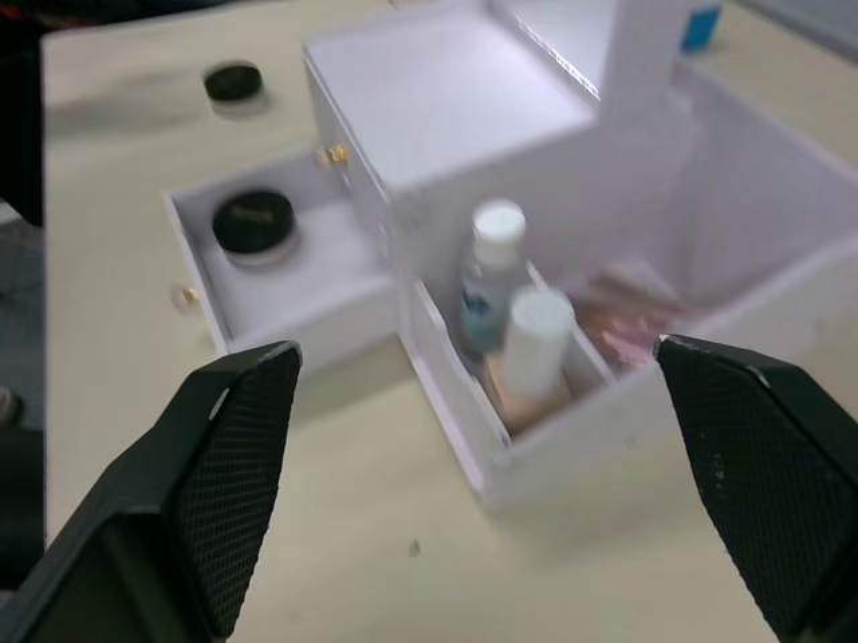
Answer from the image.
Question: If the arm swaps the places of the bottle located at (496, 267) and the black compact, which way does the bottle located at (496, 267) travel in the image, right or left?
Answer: left

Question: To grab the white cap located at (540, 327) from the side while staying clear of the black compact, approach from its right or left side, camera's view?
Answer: right

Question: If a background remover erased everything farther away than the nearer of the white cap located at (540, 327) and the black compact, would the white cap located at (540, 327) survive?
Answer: yes

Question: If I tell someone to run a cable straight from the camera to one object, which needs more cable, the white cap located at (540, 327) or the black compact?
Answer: the black compact

